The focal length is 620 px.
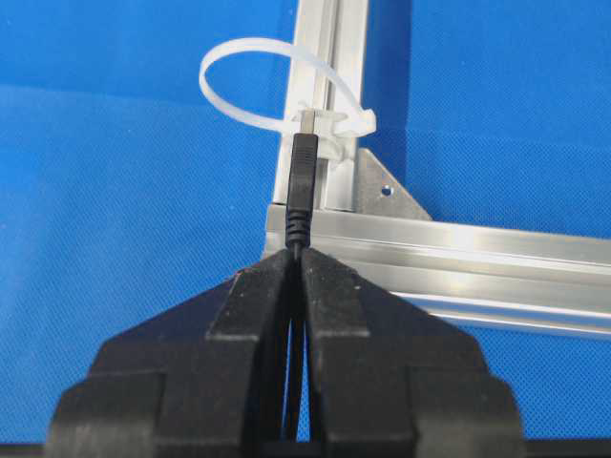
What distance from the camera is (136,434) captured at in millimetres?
65

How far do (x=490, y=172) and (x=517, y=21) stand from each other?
0.09 meters

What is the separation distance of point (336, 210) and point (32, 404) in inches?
5.09

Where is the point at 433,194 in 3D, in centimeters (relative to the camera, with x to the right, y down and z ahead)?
(5.5, -1.8, 25.9)

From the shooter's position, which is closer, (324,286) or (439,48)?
(324,286)

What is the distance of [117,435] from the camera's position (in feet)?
0.21

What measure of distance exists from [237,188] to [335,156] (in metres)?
0.05

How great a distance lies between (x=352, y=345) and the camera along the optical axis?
8.1 cm

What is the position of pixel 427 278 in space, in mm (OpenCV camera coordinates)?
(44, 14, 215)

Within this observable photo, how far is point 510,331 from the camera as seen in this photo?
0.760 feet

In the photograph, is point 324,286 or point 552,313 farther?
point 552,313

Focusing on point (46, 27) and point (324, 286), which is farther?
point (46, 27)

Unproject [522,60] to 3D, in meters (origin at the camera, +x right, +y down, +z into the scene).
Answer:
(0.103, -0.082, 0.288)

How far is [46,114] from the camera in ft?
0.89

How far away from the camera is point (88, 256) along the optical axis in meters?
0.24

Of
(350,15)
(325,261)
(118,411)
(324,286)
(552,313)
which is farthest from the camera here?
(350,15)

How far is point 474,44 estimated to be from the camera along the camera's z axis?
0.29 m

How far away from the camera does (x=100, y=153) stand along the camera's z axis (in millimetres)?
264

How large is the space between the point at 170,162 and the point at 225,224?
38 millimetres

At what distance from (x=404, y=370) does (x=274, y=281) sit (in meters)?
0.05

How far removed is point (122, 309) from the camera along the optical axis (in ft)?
0.78

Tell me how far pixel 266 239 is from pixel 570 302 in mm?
108

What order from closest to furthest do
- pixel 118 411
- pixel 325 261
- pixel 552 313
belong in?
pixel 118 411
pixel 325 261
pixel 552 313
